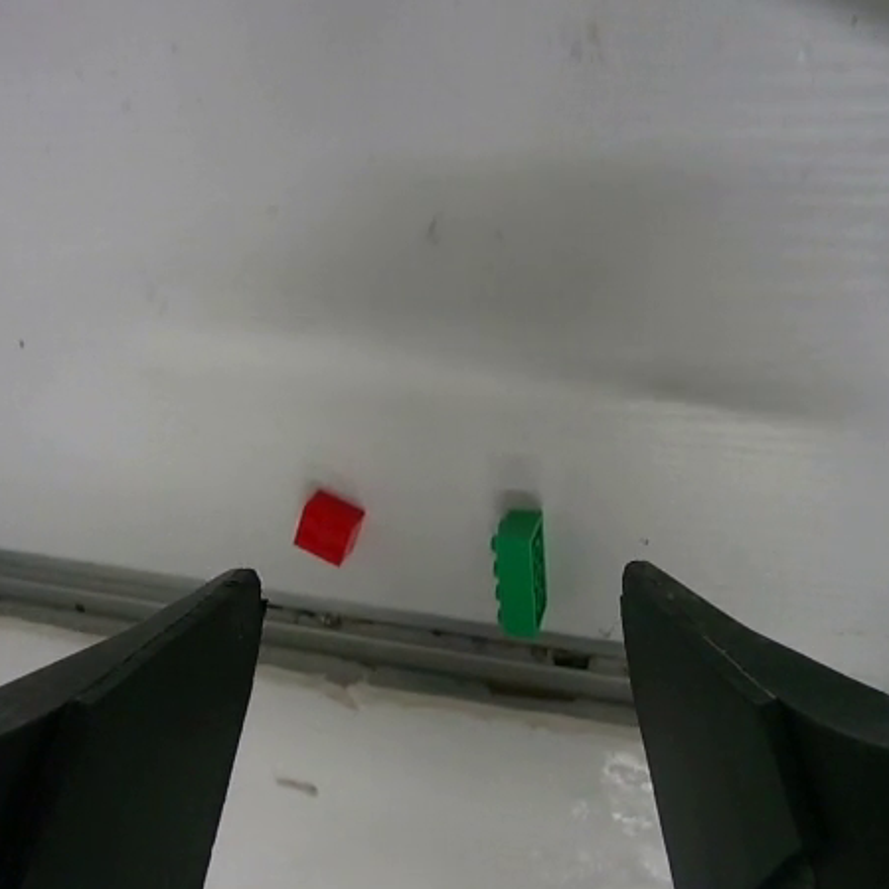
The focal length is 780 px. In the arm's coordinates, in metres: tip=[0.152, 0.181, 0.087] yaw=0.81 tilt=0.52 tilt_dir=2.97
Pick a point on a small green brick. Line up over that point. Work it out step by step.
Small green brick: pixel (518, 534)
Spot straight below the gripper: (523, 448)
Offset right in the image ≈ 0.001 m
Offset up in the image ≈ -0.021 m
Image right, in the arm's axes = (cos(yaw), sin(yaw)) = (cos(0.81), sin(0.81)) = (0.689, 0.724)
Image up, in the arm's axes = (-sin(yaw), cos(yaw)) = (-0.724, 0.689)
Move = offset right × image right + offset up × image up = 0.001 × (0.689, 0.724) + (-0.021) × (-0.724, 0.689) = (0.016, -0.014) m
New position = tip + move = (0.152, 0.181) + (0.016, -0.014) = (0.168, 0.167) m
Length of the move = √(0.016² + (-0.014)²) = 0.021 m
Lined up to begin with (within 0.02 m)? 0.021 ≥ 0.02, so no
